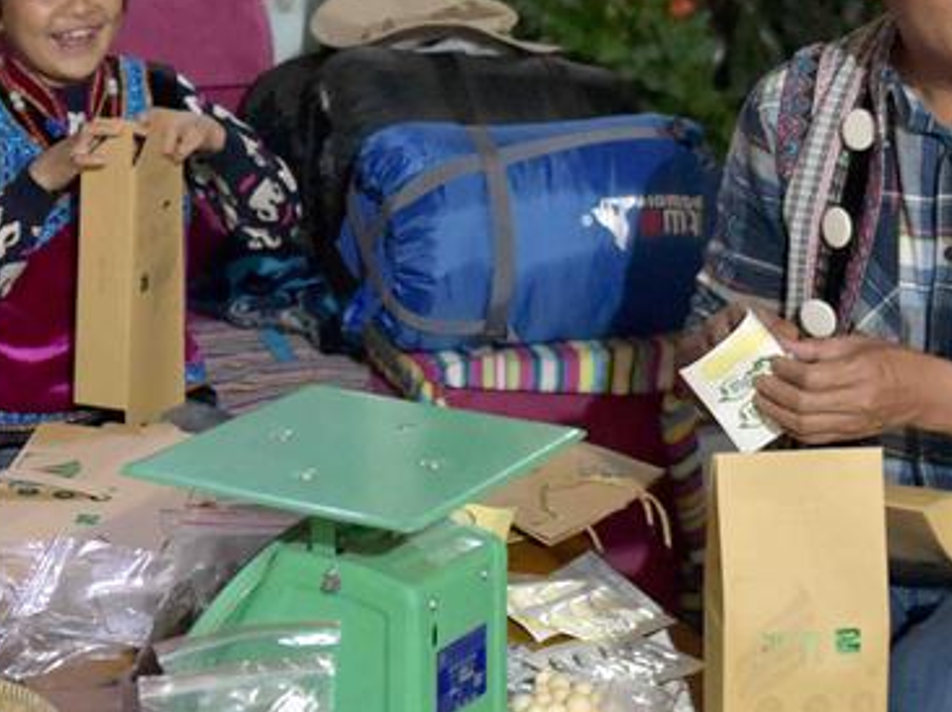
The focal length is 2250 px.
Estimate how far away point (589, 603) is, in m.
1.98
